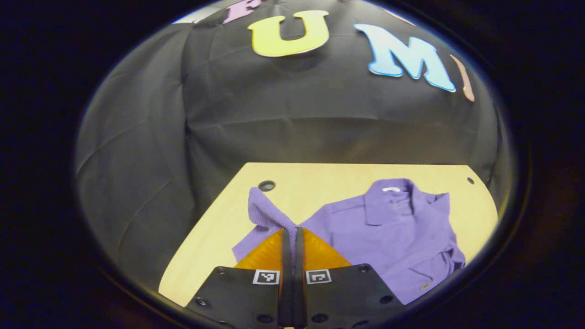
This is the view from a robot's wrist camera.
Prompt: What's the z-distance of the table at (x=320, y=178) from the camera?
Options: 103.9 cm | 48.1 cm | 22.2 cm | 10.3 cm
Response: 48.1 cm

Prompt: Which is the far one, the spot at pixel (x=358, y=251) or the spot at pixel (x=320, y=214)?
Options: the spot at pixel (x=358, y=251) | the spot at pixel (x=320, y=214)
Response: the spot at pixel (x=320, y=214)

Prompt: the camera and the spot at pixel (x=360, y=158) more than 32 cm apart?
Options: Yes | No
Response: Yes

Prompt: How far from the camera would you say the spot at pixel (x=352, y=268) is?
Options: 25.4 cm | 6.4 cm | 12.8 cm | 3.2 cm
Response: 6.4 cm

Prompt: Where along the depth axis is the spot at pixel (x=337, y=156), counting from the camera?
Options: 97.5 cm | 53.7 cm
Response: 53.7 cm

